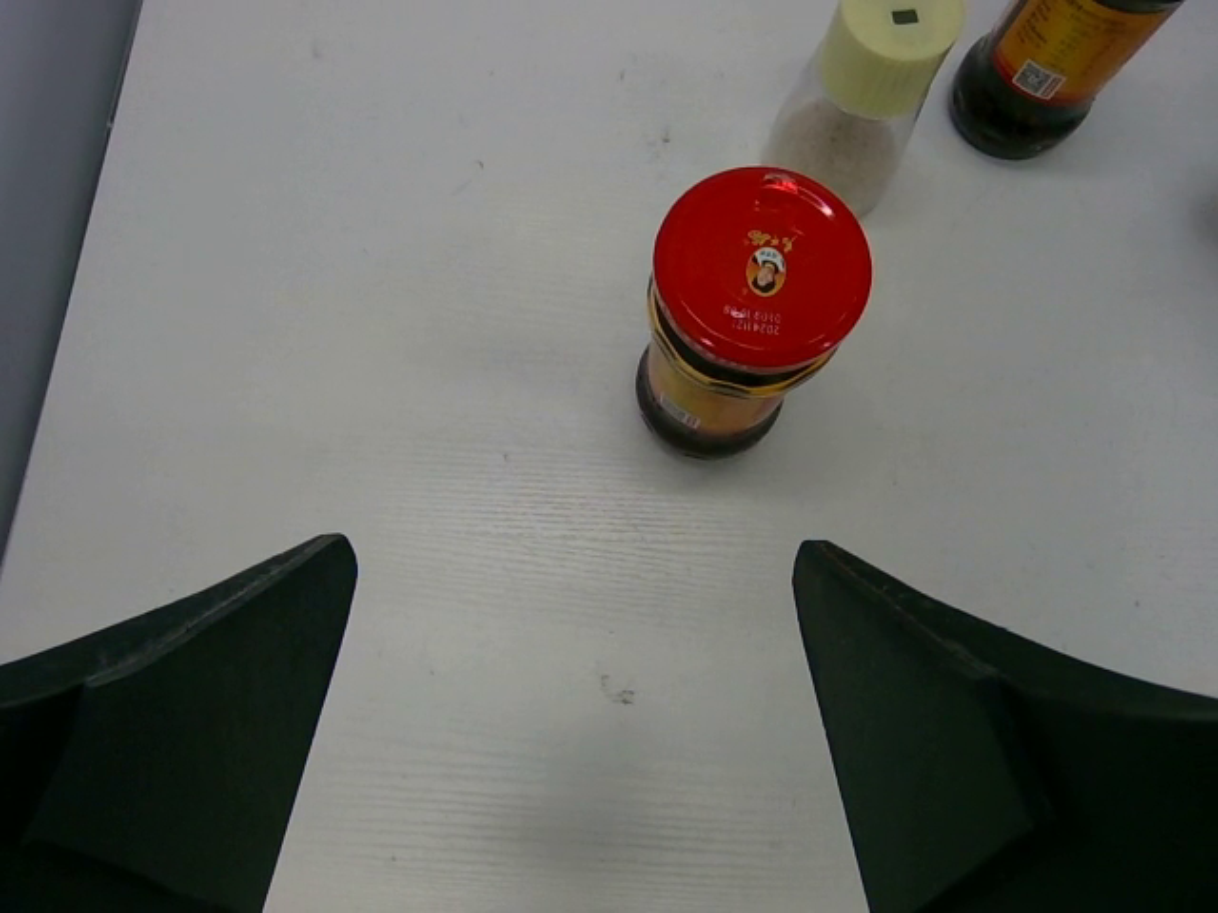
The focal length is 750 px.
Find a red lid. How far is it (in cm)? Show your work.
Position in the image: (764, 257)
Edges: (655, 269), (870, 269)
Size in the image = 870 - 655 = 215 px
Physical size: about 6.3 cm
Depth = focal length * physical size / size in the image = 750 * 6.3 / 215 = 22.0 cm
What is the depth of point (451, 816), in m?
0.308
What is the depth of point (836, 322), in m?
0.212
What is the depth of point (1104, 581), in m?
0.329
